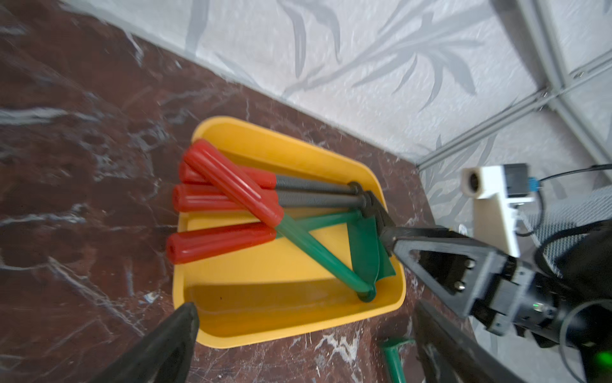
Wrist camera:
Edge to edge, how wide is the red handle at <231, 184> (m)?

about 0.027 metres

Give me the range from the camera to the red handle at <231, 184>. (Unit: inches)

about 8.4 inches

